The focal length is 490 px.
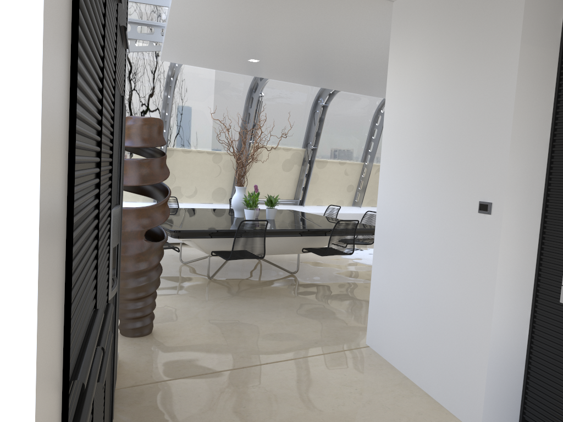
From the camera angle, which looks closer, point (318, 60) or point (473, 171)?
point (473, 171)

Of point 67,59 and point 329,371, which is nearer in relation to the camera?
point 67,59

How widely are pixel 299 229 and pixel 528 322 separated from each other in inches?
133

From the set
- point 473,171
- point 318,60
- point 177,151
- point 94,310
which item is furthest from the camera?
point 177,151

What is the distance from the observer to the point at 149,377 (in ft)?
11.0

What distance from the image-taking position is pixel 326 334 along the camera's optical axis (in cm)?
445

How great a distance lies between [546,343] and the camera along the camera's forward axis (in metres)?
2.76

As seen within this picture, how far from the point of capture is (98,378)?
1.62m

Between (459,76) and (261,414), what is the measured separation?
2455mm

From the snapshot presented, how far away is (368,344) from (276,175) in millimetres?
6067

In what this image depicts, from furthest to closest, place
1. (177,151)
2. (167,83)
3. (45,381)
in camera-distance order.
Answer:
(177,151) → (167,83) → (45,381)

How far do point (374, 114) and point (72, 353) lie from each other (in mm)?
10150

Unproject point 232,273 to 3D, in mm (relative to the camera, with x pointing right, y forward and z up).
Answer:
(-676, 6700, -865)

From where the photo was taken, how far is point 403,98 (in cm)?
381

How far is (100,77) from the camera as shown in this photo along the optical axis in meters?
1.43

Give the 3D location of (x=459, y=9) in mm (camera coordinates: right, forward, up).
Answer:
(1159, 3167, 1313)

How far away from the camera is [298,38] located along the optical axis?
17.4 ft

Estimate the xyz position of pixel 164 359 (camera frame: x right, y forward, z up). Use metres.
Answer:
(-0.88, 3.66, -1.11)

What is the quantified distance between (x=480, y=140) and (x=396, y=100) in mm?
1117

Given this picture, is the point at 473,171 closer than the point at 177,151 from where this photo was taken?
Yes

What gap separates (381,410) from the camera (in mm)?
3080

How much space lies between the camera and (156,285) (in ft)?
13.5

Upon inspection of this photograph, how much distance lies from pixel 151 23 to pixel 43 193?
6242 millimetres
